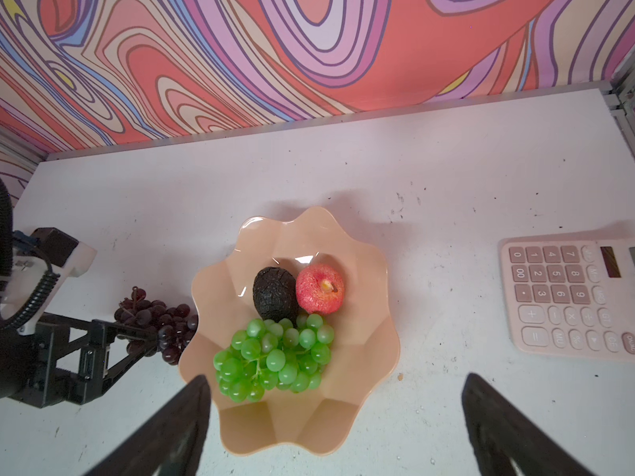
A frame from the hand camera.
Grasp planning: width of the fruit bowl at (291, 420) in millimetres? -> 244 mm.
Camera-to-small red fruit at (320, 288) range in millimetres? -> 320 mm.
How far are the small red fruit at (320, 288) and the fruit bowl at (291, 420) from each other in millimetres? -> 134 mm.
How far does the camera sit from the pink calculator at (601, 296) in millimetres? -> 294 mm.
